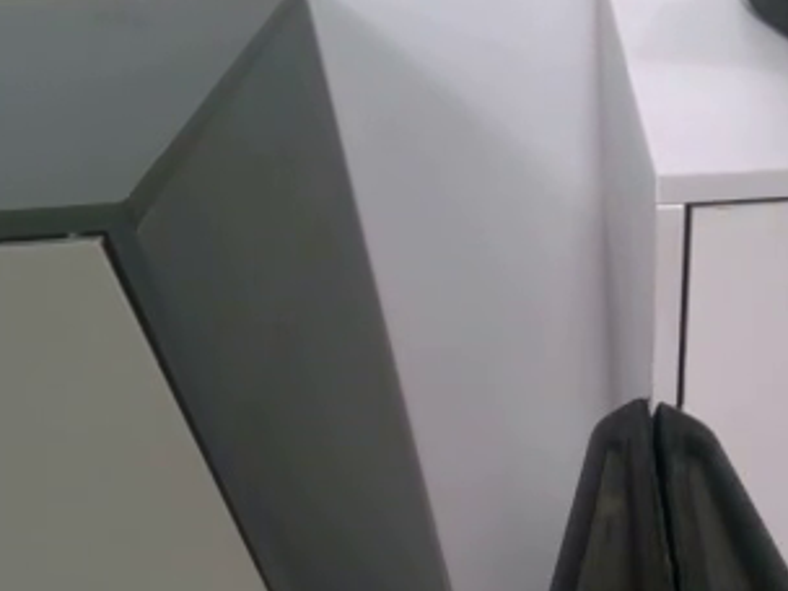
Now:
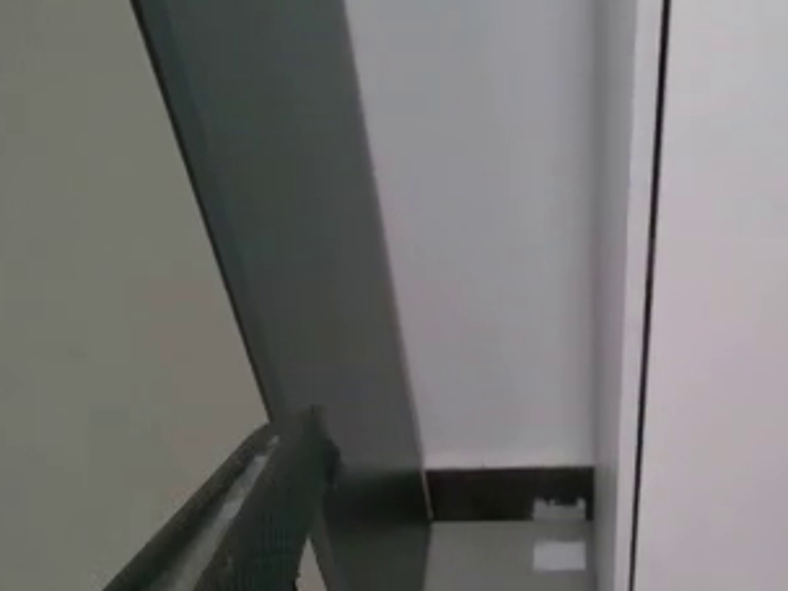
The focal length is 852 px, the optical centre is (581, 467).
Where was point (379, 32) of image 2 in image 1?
[427, 382]
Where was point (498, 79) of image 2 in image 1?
[531, 405]
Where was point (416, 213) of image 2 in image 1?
[459, 494]
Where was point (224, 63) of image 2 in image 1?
[329, 566]
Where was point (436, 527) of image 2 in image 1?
out of view
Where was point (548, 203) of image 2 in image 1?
[576, 483]
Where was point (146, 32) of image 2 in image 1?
out of view
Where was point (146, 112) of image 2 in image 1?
out of view
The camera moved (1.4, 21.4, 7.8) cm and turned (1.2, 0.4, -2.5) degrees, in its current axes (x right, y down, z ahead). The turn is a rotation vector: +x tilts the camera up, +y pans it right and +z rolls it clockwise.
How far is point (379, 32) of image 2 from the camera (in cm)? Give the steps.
Same point in image 1: (427, 382)
Lens distortion: small
Corrected for the turn = (427, 382) rotated by (-1.2, -0.4, 2.5) degrees = (425, 393)
Disparity in y = 393 − 32 = 361 px
Pixels from centre = 393 − 467 = -74 px
Depth = (focal length × move down − pixels from centre × move ahead) ÷ disparity = (852 × 21.4 − (-74) × 7.8) ÷ 361 = (18232.8 − (-577.2)) ÷ 361 = 18810 ÷ 361 = 52.1 cm
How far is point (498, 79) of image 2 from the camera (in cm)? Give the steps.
Same point in image 1: (531, 405)
Lens distortion: small
Corrected for the turn = (531, 405) rotated by (-1.2, -0.4, 2.5) degrees = (527, 421)
Disparity in y = 421 − 79 = 342 px
Pixels from centre = 421 − 467 = -46 px
Depth = (focal length × move down − pixels from centre × move ahead) ÷ disparity = (852 × 21.4 − (-46) × 7.8) ÷ 342 = (18232.8 − (-358.8)) ÷ 342 = 18591.6 ÷ 342 = 54.4 cm
